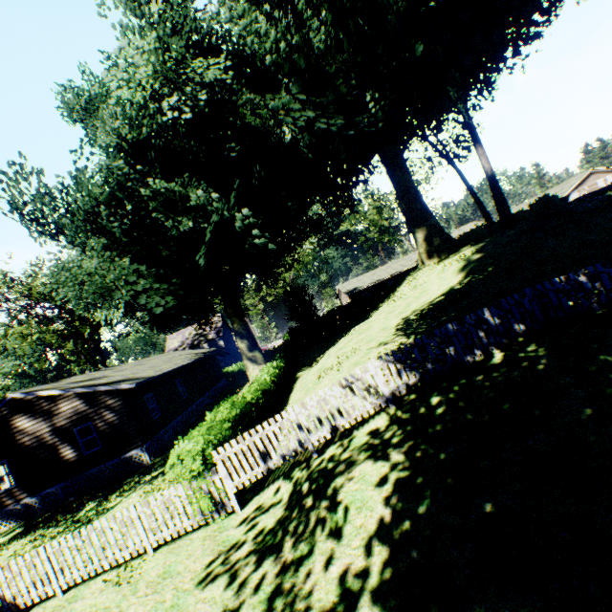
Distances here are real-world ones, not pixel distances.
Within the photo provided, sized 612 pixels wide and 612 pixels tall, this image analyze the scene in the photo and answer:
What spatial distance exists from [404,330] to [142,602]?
12183mm

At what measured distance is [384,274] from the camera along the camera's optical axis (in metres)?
53.1

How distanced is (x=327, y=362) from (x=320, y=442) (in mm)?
7206

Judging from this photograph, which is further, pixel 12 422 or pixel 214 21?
pixel 214 21

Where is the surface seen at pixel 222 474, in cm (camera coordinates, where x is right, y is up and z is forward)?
(-225, -454, 823)

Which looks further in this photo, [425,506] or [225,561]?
[225,561]

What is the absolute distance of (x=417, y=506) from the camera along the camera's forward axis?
5.30 metres

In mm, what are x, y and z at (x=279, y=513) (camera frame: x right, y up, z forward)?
(-634, -5018, 7383)

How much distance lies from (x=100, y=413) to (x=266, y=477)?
13.1 m

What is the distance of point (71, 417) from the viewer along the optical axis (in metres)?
17.2

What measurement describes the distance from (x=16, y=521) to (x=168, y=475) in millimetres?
16933

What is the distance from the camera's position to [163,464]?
16.0 m

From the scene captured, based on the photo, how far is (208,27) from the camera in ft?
62.6

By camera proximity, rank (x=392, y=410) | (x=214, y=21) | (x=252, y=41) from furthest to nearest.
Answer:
(x=214, y=21) → (x=252, y=41) → (x=392, y=410)

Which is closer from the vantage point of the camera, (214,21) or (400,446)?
(400,446)

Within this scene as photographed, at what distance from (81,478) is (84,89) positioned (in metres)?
23.8

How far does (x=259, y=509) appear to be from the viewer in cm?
794

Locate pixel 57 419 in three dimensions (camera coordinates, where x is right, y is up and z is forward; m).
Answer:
(-13.95, -6.37, 17.20)

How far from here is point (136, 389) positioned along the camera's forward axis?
62.1 ft

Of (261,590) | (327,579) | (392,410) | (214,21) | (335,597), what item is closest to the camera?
(335,597)

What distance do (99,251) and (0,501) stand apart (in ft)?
48.9

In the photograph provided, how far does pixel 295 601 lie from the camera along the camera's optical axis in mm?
4922

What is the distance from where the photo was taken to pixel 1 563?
12.1 meters
